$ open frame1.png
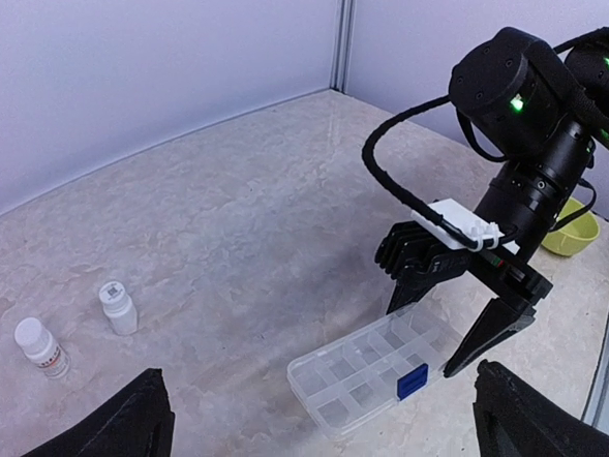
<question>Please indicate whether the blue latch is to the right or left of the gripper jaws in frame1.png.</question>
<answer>right</answer>
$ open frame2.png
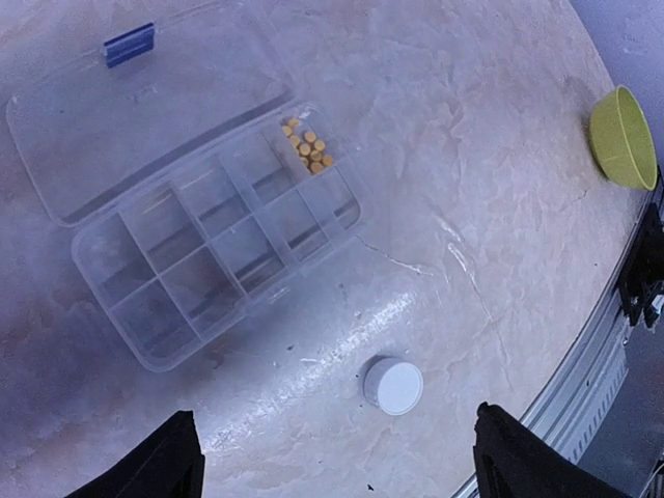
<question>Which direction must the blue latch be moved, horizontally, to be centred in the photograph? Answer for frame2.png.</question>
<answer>right</answer>
